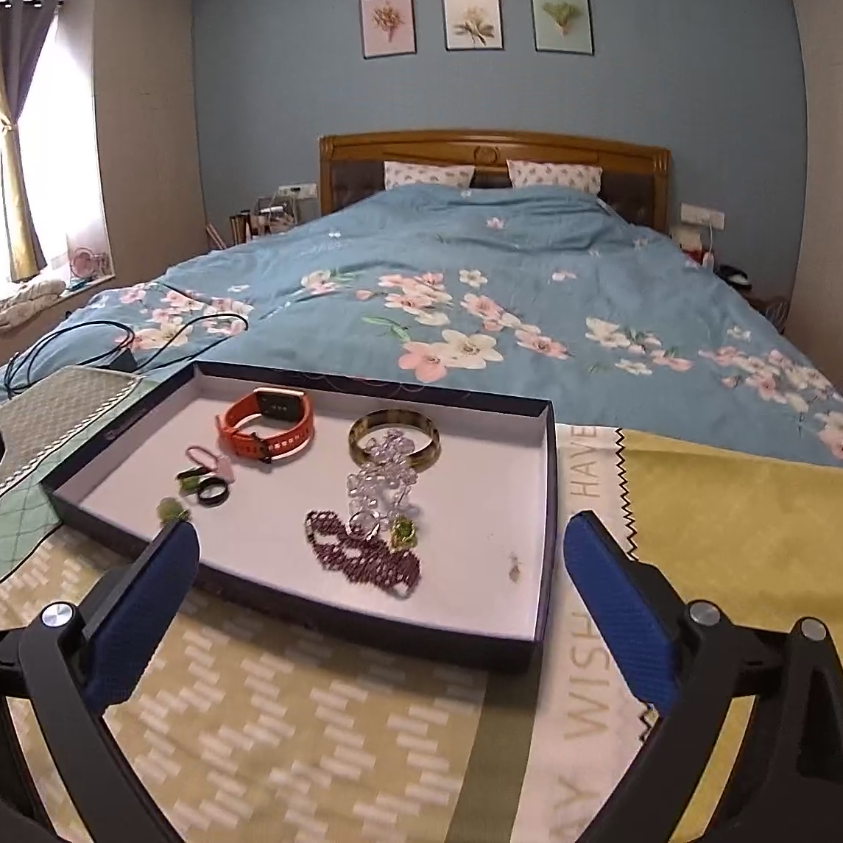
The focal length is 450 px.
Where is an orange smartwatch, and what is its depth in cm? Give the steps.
Position in the image: (263, 402)
Endpoints: (224, 445), (311, 402)
Apparent size = sqrt((311 - 224)^2 + (445 - 402)^2) = 97 px
Physical size: about 7.0 cm
Distance = focal length * physical size / apparent size = 450 * 7.0 / 97 = 32.5 cm
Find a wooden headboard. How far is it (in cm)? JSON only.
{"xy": [632, 169], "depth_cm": 168.9}
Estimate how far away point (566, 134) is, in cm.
180.1
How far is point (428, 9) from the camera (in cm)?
168.4
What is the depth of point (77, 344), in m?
0.763
